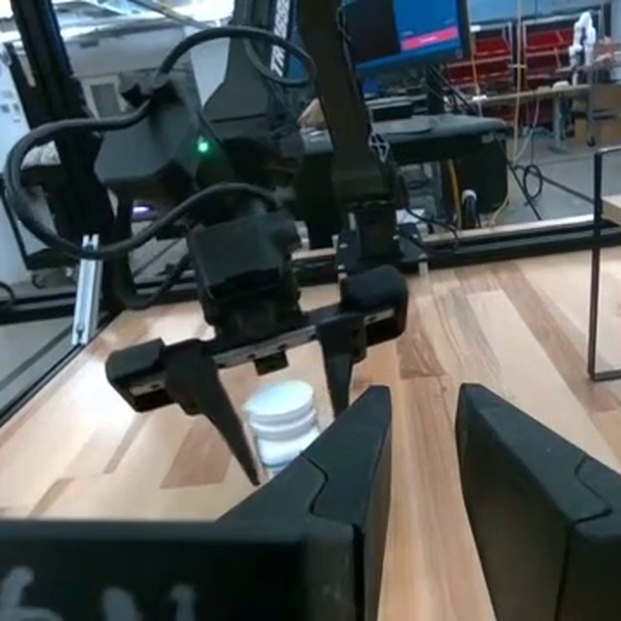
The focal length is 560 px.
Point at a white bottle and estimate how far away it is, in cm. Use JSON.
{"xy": [280, 407], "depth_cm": 31.4}
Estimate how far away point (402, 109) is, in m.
1.289
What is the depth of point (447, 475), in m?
0.366
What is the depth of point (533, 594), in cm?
7.4
